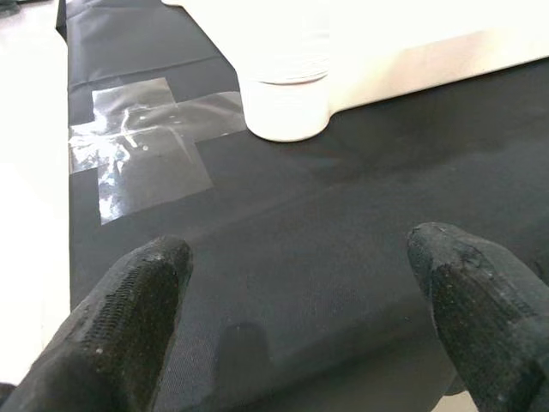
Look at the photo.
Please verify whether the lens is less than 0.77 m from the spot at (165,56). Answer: Yes
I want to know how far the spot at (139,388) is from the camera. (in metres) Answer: Around 0.065 m
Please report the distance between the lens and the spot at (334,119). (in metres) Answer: Around 0.260 m
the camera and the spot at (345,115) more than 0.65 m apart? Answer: No
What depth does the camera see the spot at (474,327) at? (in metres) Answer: Around 0.070 m
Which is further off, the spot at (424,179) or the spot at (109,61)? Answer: The spot at (109,61)
